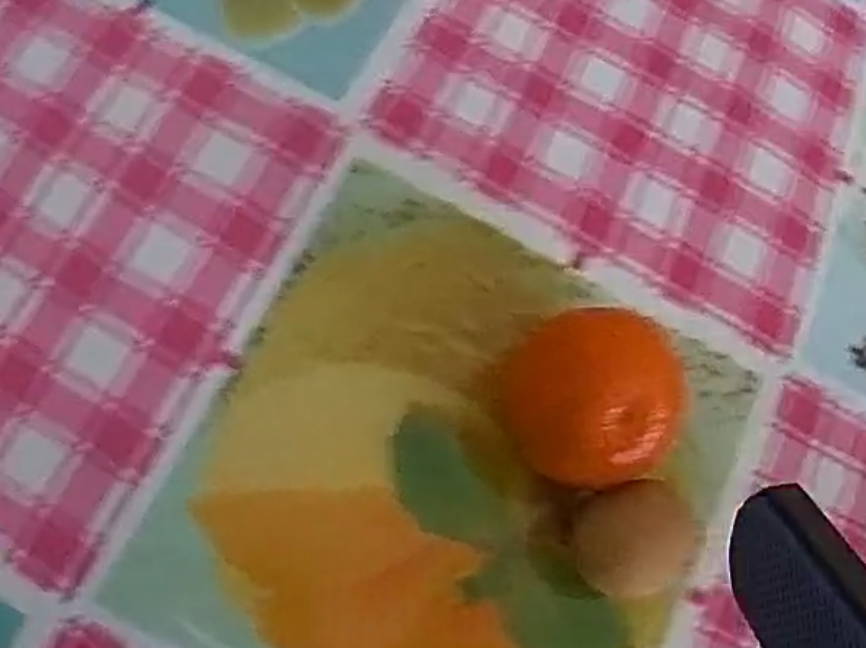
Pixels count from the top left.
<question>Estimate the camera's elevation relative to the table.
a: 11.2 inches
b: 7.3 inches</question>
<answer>b</answer>
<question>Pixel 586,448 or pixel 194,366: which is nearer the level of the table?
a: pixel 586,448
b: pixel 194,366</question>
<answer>b</answer>
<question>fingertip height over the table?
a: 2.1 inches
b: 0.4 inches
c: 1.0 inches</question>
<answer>a</answer>
